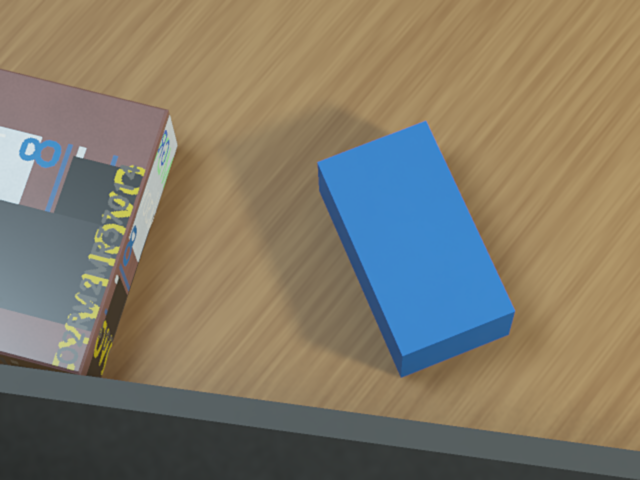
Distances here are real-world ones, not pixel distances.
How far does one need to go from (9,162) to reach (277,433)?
0.163 meters

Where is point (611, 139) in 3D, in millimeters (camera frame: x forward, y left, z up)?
(570, -94, 32)

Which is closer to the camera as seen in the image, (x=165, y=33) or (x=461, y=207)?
(x=461, y=207)

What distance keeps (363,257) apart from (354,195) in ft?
0.067

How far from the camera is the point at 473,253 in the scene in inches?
20.94

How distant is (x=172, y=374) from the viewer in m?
0.546

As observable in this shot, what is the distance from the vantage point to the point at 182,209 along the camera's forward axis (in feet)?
1.853

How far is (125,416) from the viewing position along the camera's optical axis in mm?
426

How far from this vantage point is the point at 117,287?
1.760 ft

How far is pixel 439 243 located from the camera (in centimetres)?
53.3

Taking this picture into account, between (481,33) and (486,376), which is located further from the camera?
(481,33)

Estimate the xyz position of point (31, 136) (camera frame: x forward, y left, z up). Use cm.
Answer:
(54.2, 8.9, 3.2)

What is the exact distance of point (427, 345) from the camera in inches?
20.56

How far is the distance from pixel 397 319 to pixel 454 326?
0.056 ft

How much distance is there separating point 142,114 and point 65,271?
5.5 cm

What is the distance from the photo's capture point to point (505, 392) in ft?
1.777

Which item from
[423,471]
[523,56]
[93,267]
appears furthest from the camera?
[523,56]

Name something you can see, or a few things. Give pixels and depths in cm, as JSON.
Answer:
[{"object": "block", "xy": [414, 249], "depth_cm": 53.3}]
